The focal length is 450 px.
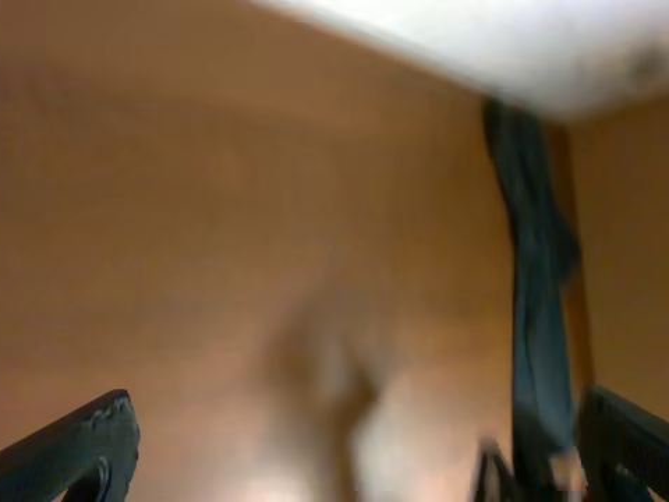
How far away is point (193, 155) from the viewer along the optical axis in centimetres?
49.0

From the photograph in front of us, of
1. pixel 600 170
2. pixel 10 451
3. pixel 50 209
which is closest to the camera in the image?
pixel 10 451

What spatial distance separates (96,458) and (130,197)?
405 millimetres

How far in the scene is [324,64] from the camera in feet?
1.999

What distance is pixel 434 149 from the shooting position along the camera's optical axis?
72.2 cm

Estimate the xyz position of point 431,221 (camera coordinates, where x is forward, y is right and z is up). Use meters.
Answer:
(0.698, 0.151, 0.047)

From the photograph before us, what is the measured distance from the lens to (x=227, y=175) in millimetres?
510

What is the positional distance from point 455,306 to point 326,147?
0.321 meters

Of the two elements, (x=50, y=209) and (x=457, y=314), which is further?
(x=457, y=314)

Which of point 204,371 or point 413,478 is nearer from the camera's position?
point 204,371

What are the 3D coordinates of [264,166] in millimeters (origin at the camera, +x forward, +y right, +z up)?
(538, -82, 99)

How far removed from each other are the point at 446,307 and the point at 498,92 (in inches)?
17.18

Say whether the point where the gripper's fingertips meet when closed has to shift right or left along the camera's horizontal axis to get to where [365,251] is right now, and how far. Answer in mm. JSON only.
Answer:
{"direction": "right", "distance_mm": 39}

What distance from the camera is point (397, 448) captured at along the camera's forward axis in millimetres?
606

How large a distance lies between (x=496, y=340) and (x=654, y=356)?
1.164 ft

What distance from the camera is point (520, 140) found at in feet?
2.817

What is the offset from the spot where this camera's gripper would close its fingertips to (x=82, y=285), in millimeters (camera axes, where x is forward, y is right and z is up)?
(321, -229, 3)

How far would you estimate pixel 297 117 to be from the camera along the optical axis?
0.573 metres

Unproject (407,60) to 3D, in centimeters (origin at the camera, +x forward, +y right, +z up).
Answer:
(71.0, 11.7, 30.1)

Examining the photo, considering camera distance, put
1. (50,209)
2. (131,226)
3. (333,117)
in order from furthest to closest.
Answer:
(333,117) → (131,226) → (50,209)

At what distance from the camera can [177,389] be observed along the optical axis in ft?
1.483

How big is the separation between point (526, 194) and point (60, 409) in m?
0.794

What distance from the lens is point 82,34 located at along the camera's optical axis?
0.441 metres

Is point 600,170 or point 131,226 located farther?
point 600,170

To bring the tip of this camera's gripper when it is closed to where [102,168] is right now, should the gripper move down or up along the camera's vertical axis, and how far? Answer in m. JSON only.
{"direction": "up", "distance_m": 0.112}

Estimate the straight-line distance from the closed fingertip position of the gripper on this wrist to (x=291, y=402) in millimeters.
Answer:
453

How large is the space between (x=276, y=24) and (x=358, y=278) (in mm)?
338
